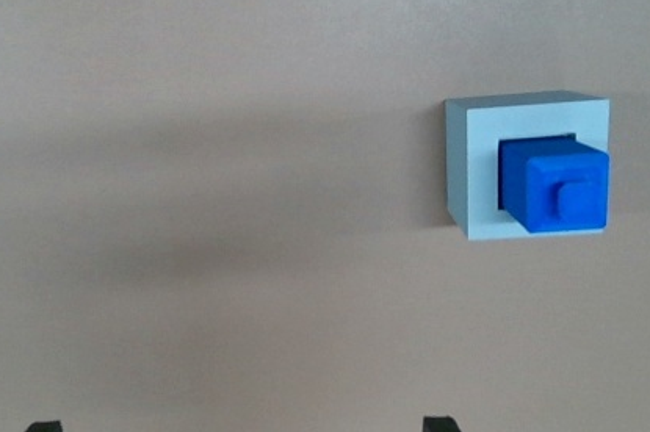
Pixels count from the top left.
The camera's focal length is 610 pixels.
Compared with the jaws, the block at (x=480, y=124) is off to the right.
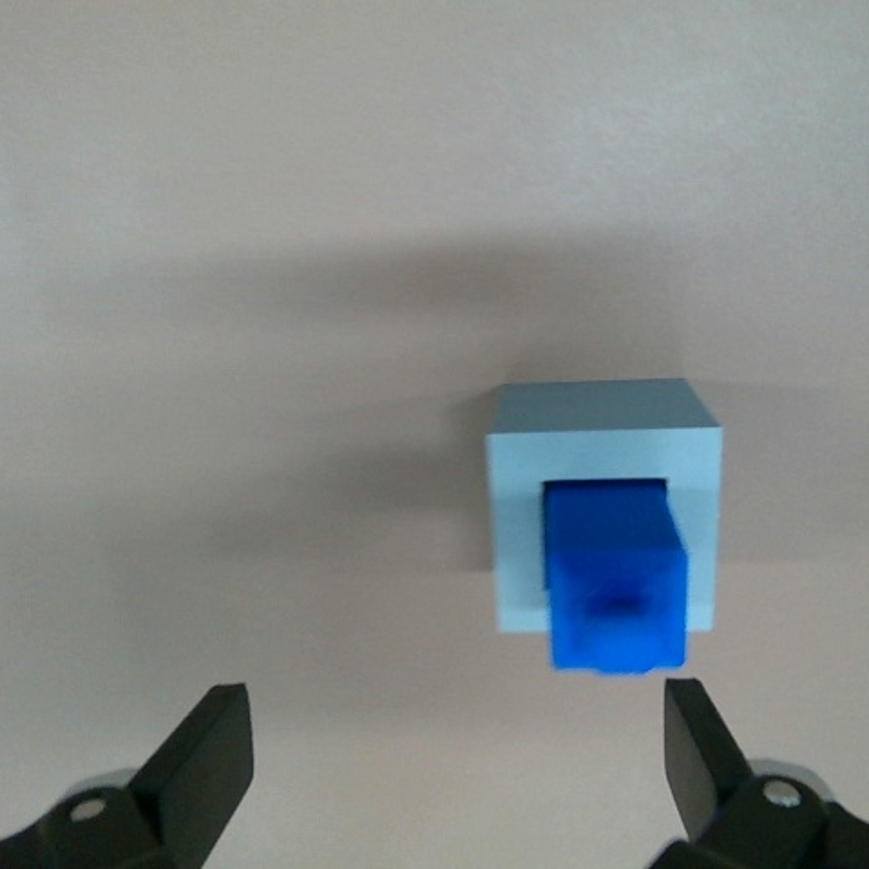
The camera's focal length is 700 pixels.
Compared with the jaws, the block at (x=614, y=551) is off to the right.
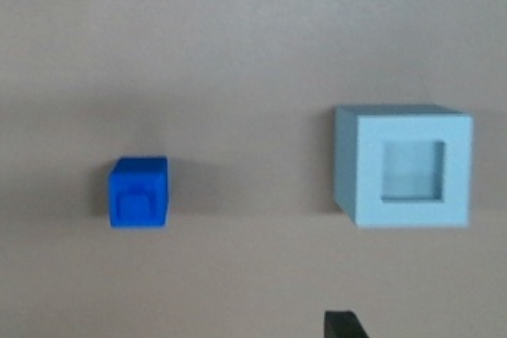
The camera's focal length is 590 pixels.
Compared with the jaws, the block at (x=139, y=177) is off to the left.
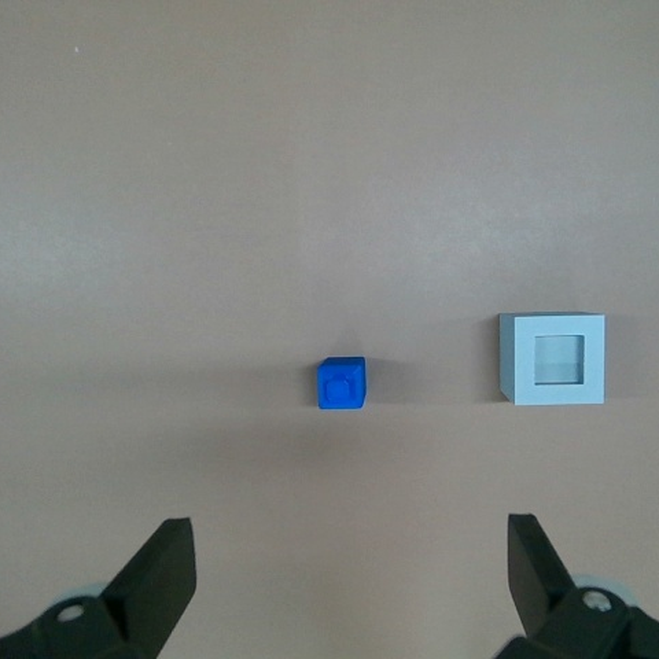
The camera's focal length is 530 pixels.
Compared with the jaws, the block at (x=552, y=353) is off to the right.
